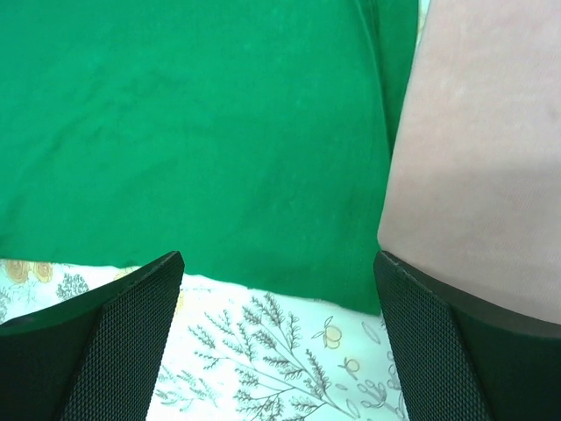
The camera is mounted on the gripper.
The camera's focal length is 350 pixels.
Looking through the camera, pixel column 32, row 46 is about 28cm away.
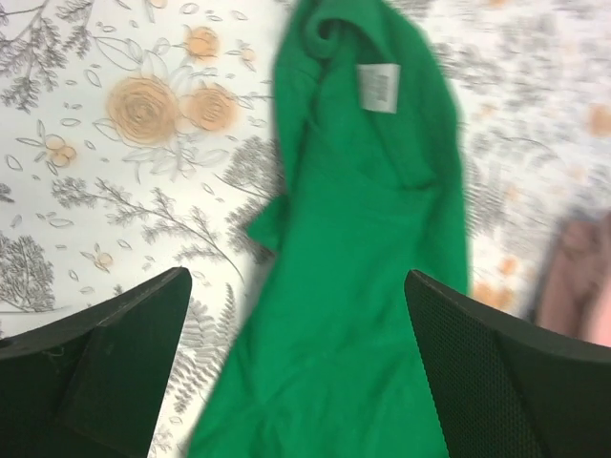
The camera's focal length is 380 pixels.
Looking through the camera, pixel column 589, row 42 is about 40cm away.
